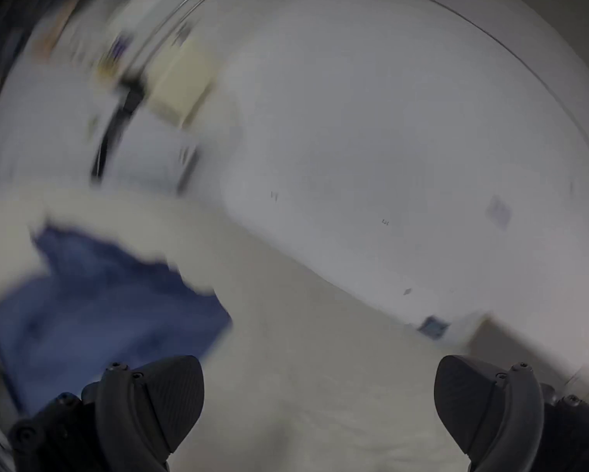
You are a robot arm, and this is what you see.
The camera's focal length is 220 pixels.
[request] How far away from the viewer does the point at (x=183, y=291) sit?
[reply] The camera is 17.7 in from the point at (x=183, y=291).
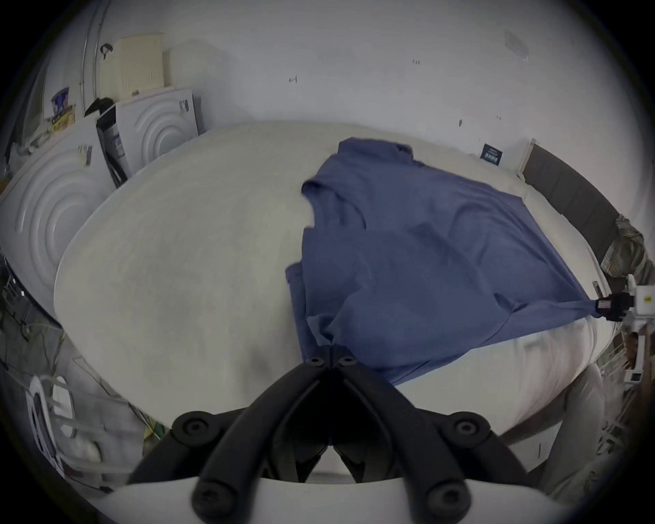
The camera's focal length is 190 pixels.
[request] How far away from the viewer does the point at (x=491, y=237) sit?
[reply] The camera is 9.7 in from the point at (x=491, y=237).
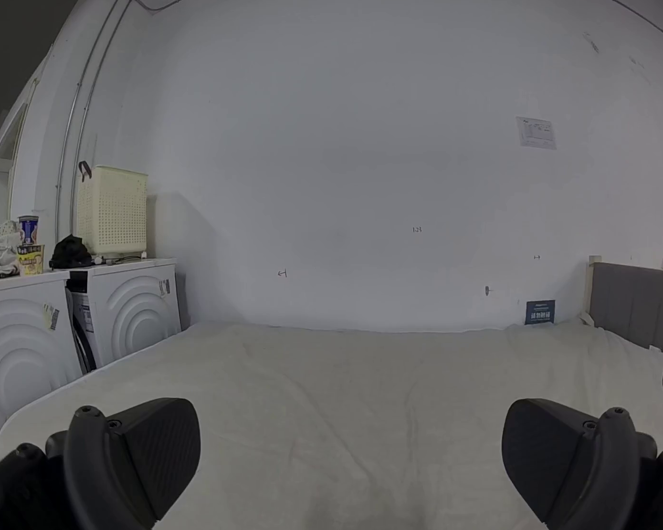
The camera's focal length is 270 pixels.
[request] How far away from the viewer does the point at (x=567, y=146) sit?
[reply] The camera is 38.3 in from the point at (x=567, y=146).
